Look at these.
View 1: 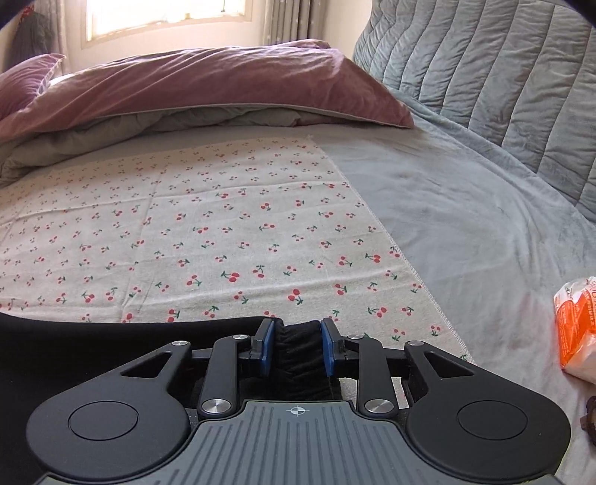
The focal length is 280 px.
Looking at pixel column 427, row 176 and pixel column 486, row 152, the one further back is pixel column 486, row 152.
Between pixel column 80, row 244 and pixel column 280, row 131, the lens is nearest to pixel column 80, row 244.
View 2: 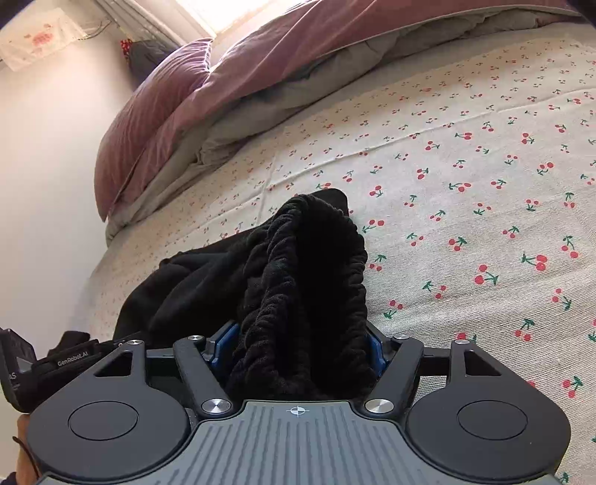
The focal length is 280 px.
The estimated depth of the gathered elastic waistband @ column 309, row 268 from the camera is 14.0 centimeters.
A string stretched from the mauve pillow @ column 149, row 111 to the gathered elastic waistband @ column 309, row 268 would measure 67.3 centimeters.
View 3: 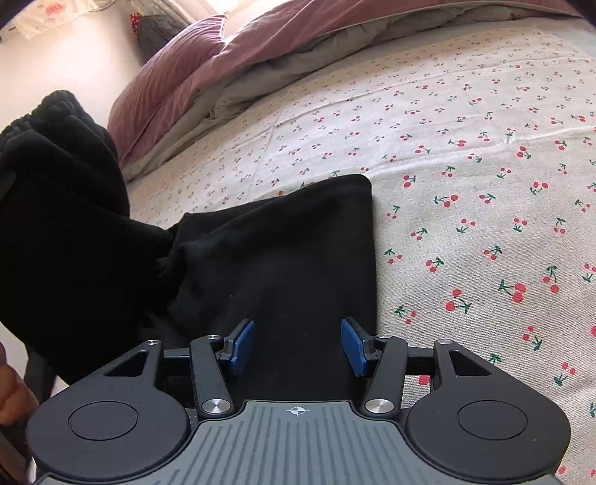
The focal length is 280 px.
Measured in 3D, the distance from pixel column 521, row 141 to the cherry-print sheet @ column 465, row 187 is 7.8 centimeters.
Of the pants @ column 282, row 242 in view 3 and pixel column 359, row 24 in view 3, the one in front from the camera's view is the pants @ column 282, row 242 in view 3.
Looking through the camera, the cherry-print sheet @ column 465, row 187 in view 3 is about 17.2 centimeters away.
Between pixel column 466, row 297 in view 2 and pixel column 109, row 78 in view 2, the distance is 262.1 centimeters.
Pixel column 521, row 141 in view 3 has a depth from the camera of 16.2 centimeters.
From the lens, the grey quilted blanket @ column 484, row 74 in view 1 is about 55.2 centimeters away.
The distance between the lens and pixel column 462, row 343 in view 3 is 12.2 centimeters.
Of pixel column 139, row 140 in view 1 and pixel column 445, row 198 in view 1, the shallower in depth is pixel column 445, row 198 in view 1.
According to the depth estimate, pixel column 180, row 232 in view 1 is 29.0 centimeters from the camera.
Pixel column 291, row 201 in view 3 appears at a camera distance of 21.6 centimeters.
